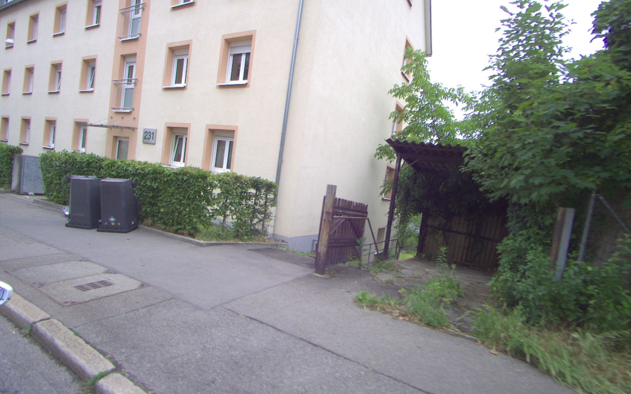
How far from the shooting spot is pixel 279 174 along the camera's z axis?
8.48 metres

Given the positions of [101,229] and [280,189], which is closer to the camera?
[101,229]

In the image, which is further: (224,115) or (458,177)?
(224,115)

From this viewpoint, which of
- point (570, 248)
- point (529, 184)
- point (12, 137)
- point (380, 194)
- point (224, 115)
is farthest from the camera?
point (12, 137)

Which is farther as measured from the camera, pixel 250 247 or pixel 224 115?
pixel 224 115

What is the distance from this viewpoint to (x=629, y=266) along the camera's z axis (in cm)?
299

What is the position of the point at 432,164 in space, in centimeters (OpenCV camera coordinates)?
(300, -104, 844)

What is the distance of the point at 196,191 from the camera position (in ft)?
20.4

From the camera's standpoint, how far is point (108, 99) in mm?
13063

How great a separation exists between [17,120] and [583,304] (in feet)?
80.5

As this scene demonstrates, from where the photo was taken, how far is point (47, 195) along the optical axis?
9.55m

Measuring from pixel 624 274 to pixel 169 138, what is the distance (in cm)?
1180

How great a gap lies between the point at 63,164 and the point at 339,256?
26.3 ft

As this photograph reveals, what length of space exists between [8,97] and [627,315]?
2657 centimetres

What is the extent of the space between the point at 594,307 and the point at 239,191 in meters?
6.08

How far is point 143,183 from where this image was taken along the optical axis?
6.93 metres

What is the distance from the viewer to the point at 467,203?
343 inches

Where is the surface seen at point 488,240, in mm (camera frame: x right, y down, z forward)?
(5330, 1036, 10052)

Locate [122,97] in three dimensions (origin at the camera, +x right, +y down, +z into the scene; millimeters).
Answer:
(-7704, -4126, 12857)

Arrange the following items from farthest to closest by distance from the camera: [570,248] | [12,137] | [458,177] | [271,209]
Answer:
[12,137] → [271,209] → [458,177] → [570,248]

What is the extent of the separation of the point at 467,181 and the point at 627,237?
191 inches

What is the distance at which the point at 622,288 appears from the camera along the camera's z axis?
3.08 metres

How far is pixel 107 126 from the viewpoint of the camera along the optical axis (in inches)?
514
